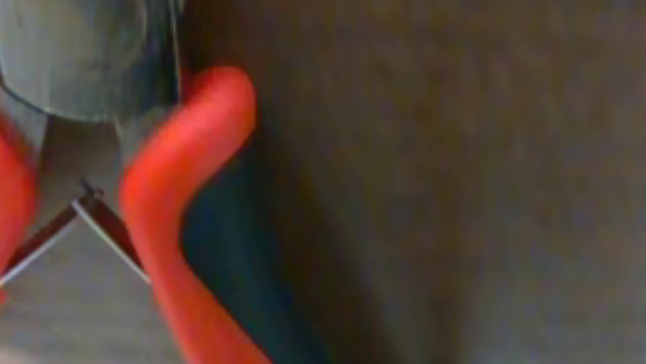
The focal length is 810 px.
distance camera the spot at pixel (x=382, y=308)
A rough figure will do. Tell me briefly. I'd estimate 3 inches.
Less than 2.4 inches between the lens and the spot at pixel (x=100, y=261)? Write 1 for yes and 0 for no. 0
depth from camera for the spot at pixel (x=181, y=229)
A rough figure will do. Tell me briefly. It's roughly 3 inches from the lens.
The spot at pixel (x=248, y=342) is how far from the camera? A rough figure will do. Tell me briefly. It's 3 inches away.
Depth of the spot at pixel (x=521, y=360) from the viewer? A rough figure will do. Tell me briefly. I'd estimate 3 inches.
